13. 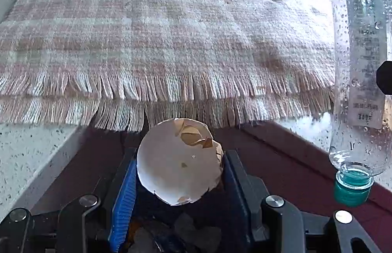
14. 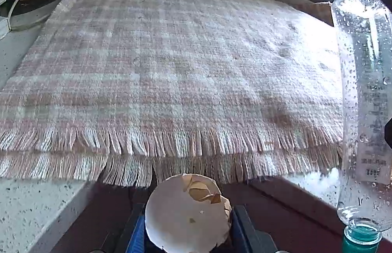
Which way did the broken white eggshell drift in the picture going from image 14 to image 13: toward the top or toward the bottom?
toward the top
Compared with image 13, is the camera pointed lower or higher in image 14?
higher
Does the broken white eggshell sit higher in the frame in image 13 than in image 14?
yes
